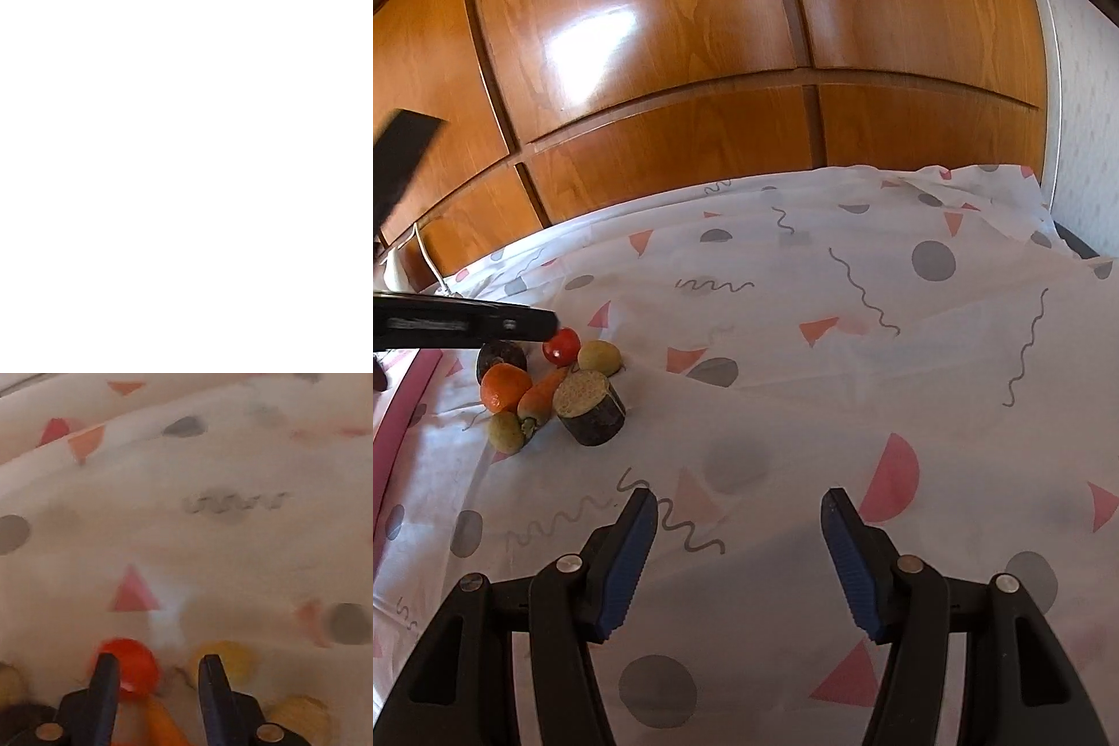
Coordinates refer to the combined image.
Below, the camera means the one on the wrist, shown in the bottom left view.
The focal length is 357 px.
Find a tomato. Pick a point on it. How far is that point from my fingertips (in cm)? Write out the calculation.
Where the fingertips would meet: at (155, 663), depth ≈ 13.1 cm
Tomato: at (131, 666), depth ≈ 14.7 cm
Ahead = object depth − fingertip depth = 14.7 − 13.1 = 1.6 cm
Right of the fingertips ≈ -1.0 cm
Down from the fingertips ≈ 0.6 cm
Straight-line distance = √(ahead² + right² + down²) = √(1.6² + (-1.0)² + 0.6²) = 2.0 cm
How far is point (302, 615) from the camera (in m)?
0.175
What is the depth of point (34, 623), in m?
0.174
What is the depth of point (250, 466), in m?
0.222
